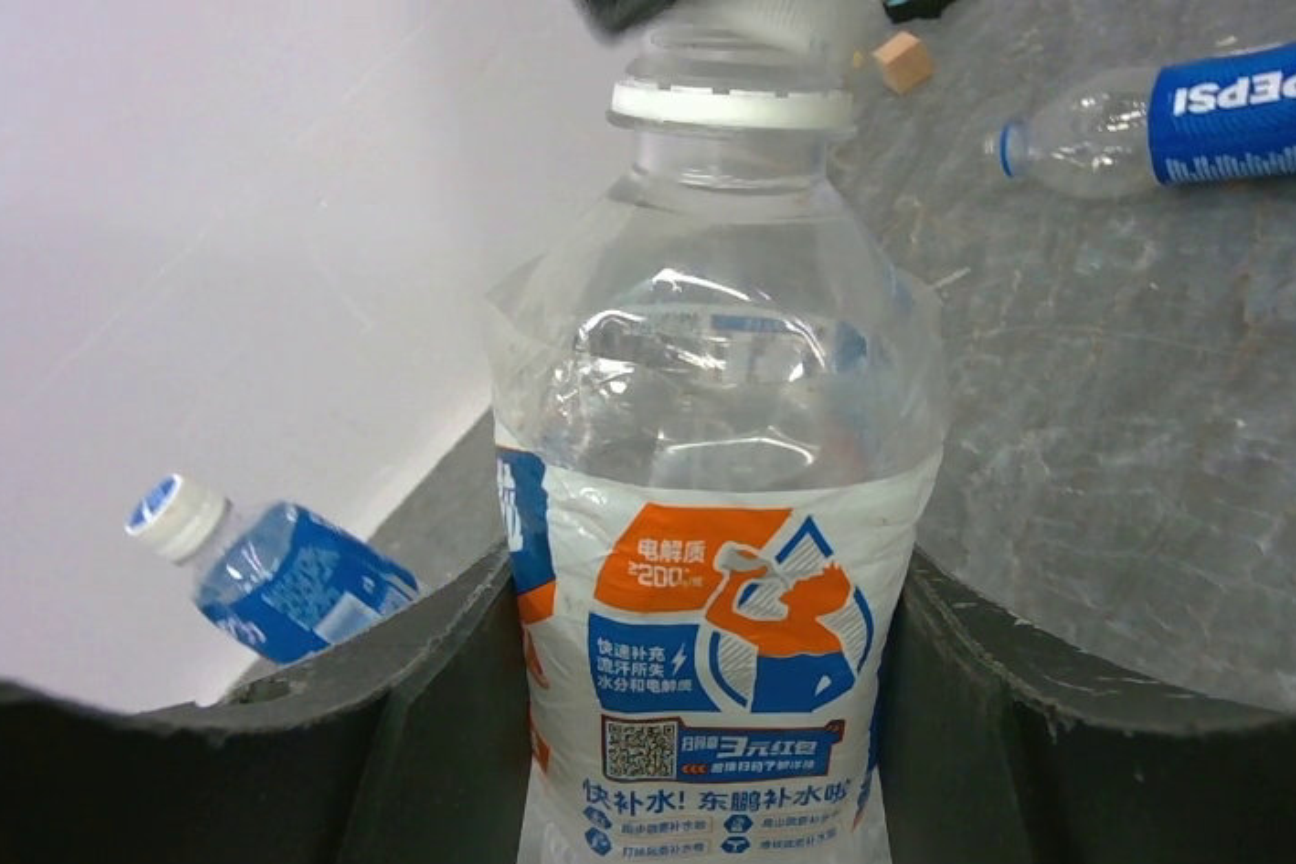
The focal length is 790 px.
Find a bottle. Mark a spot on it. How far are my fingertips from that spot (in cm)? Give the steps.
Where the fingertips would meet: at (709, 539), depth: about 14.9 cm
Bottle: at (295, 585), depth: about 33.4 cm
Forward = object depth - fingertip depth = 33.4 - 14.9 = 18.5 cm
Right of the fingertips: about -17.8 cm
Down from the fingertips: about 4.3 cm
Straight-line distance = sqrt(forward^2 + right^2 + down^2) = sqrt(18.5^2 + (-17.8)^2 + 4.3^2) = 26.0 cm
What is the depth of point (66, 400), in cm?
53.5
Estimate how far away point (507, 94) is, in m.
0.630
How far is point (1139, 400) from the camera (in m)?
0.345
